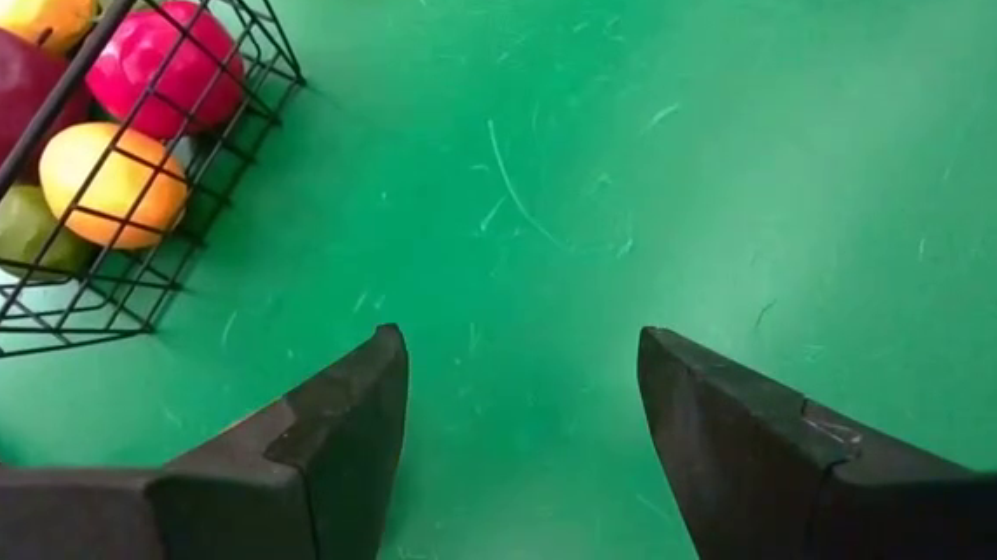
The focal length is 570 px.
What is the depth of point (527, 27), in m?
0.288
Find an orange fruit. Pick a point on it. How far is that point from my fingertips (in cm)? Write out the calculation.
Where the fingertips would meet: at (526, 350), depth: about 11.0 cm
Orange fruit: at (72, 161), depth: about 25.1 cm
Forward = object depth - fingertip depth = 25.1 - 11.0 = 14.1 cm
Right of the fingertips: about -19.1 cm
Down from the fingertips: about -5.9 cm
Straight-line distance = sqrt(forward^2 + right^2 + down^2) = sqrt(14.1^2 + (-19.1)^2 + (-5.9)^2) = 24.5 cm
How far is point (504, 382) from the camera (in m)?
0.252
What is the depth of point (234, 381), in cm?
27.6
